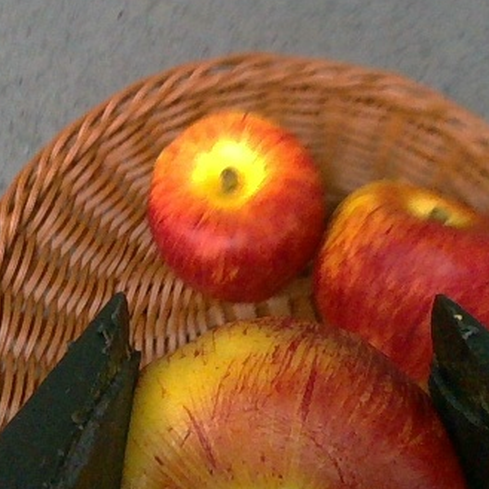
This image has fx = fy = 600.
> The yellow-streaked apple at pixel (237, 214) — how wide is it in reality?
0.06 metres
> Estimate the distance from the camera to the yellow-streaked apple at pixel (237, 214).
0.20 metres
> How far does the yellow-streaked apple at pixel (237, 214) sit from the streaked apple at pixel (402, 245)?
0.06 metres
